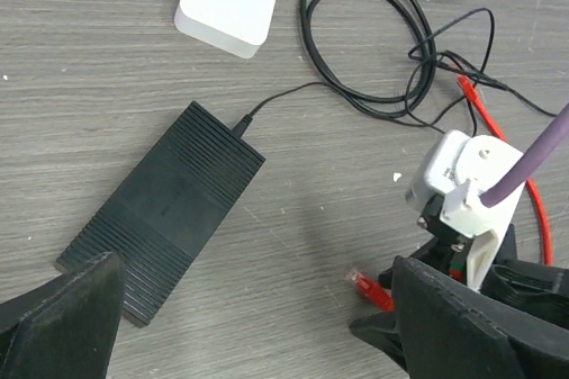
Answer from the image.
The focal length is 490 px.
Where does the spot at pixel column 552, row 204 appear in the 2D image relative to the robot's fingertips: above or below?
above
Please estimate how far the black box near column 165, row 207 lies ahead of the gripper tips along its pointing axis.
approx. 11.7 centimetres
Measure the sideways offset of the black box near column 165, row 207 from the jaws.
left: 6.0 centimetres
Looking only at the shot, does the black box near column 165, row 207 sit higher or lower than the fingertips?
higher
